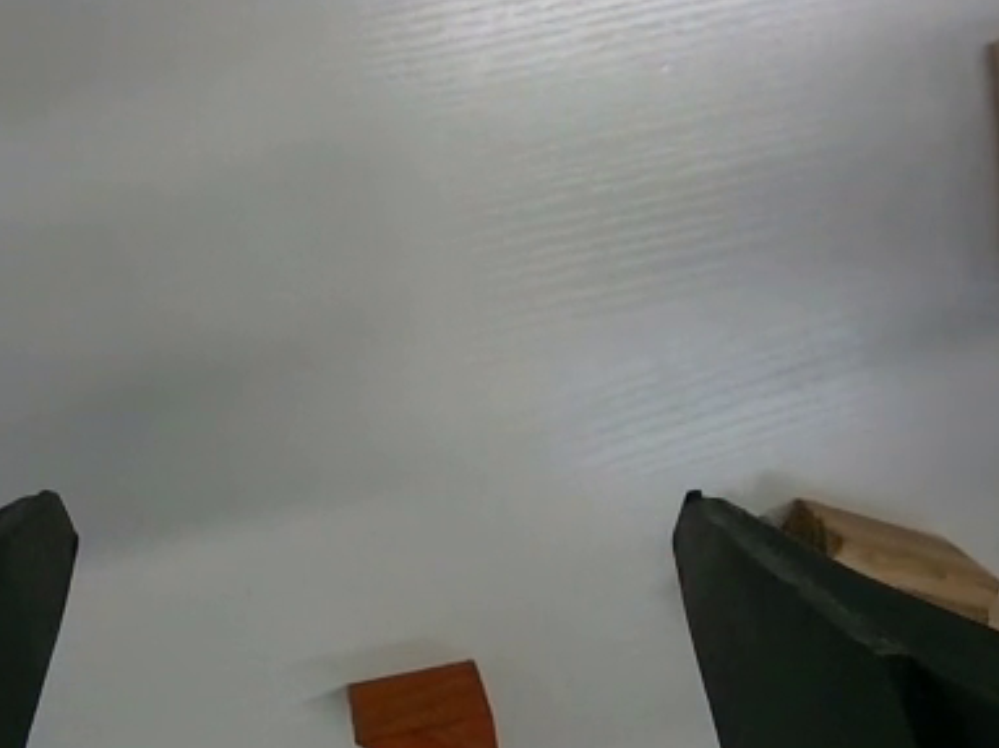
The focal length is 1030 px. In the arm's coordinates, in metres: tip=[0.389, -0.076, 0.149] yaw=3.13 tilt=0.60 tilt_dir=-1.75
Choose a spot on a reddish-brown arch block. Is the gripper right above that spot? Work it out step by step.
Reddish-brown arch block: pixel (423, 718)
Going straight down, the gripper lands at: (327, 318)
Gap right in the picture ~ 0.025 m
Gap up in the picture ~ -0.119 m
Picture right, in the arm's axes = (cos(yaw), sin(yaw)) = (cos(3.13), sin(3.13)) = (-1.000, 0.012)
Picture up, in the arm's axes = (-sin(yaw), cos(yaw)) = (-0.012, -1.000)
Move = gap right * picture right + gap up * picture up = 0.025 * (-1.000, 0.012) + (-0.119) * (-0.012, -1.000) = (-0.024, 0.119) m
Goal = tip + move = (0.389, -0.076) + (-0.024, 0.119) = (0.365, 0.043) m
Length of the move = sqrt((-0.024)**2 + 0.119**2) = 0.121 m
Lined up (within 0.02 m)? 0.121 >= 0.02, so no
